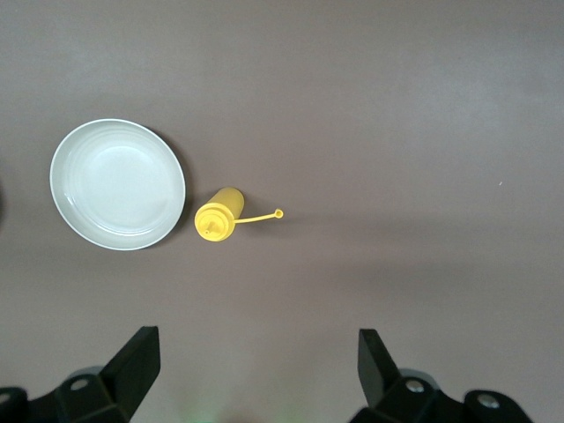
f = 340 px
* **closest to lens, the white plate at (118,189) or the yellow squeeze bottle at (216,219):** yellow squeeze bottle
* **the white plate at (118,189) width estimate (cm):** 19.8
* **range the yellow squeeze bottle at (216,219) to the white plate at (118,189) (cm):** 22.8
